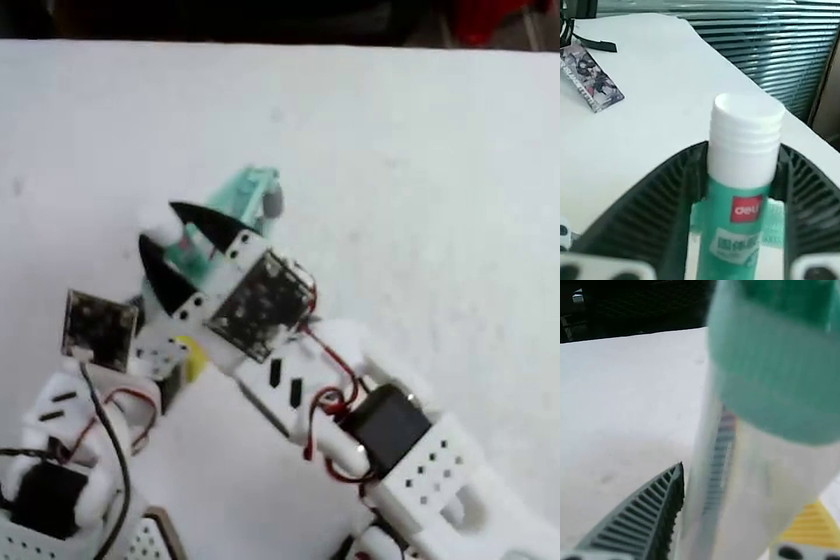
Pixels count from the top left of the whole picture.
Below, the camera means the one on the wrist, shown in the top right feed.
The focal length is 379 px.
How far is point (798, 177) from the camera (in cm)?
11.3
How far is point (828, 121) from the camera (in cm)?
135.9
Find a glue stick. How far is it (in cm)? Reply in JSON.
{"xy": [741, 169], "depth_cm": 12.1}
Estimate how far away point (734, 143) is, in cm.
11.8
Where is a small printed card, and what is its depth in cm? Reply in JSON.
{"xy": [585, 76], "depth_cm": 47.8}
